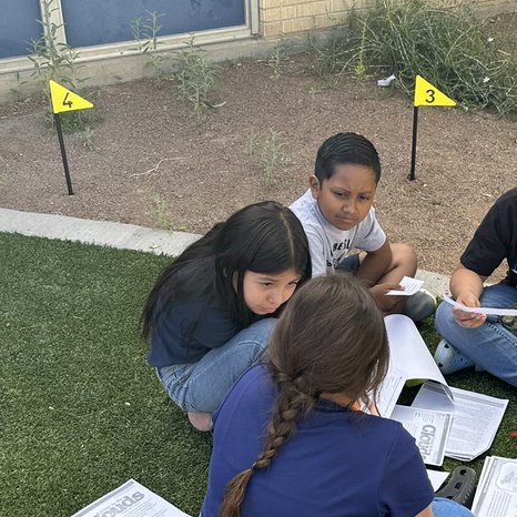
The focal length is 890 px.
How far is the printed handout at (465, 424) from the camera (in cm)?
311.3
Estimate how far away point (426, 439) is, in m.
3.057
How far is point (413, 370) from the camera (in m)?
3.209
